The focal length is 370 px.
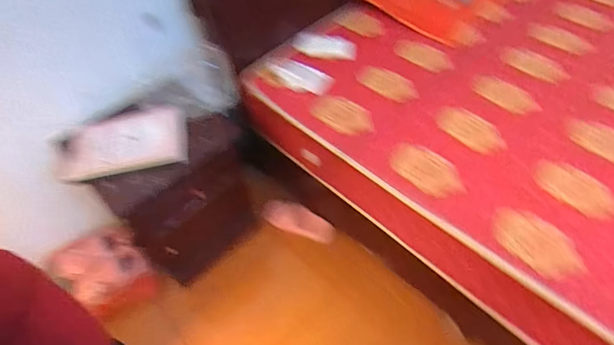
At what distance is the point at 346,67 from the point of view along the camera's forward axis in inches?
48.77

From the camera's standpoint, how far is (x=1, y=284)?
15.06 inches

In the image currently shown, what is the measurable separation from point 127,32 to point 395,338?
1.368 metres

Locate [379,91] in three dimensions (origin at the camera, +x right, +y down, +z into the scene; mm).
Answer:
(230, -257, 1170)

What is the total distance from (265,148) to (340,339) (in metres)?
0.778

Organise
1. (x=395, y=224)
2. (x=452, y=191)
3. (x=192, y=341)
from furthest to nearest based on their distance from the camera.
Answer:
(x=192, y=341), (x=395, y=224), (x=452, y=191)

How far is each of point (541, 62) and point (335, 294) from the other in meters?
1.059

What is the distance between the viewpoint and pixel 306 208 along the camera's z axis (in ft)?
4.482

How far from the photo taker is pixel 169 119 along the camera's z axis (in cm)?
105.7

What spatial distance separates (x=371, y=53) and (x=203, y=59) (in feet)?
1.822

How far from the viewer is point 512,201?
872 mm

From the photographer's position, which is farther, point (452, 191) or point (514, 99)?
point (514, 99)

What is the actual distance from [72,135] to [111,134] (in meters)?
0.118

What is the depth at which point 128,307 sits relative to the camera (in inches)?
49.13

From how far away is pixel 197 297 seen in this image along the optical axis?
1.322 metres

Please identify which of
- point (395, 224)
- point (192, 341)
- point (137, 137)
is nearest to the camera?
point (137, 137)

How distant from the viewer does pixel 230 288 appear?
1.360 meters

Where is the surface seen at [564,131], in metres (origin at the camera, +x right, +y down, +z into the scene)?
(0.708, -0.113, 1.018)

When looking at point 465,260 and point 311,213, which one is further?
point 311,213

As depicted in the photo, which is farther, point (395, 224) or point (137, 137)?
point (395, 224)

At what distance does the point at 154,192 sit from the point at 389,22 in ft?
3.048

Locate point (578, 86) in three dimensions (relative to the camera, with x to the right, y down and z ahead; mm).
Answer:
(822, -259, 1123)

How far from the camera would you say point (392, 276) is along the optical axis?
53.97 inches
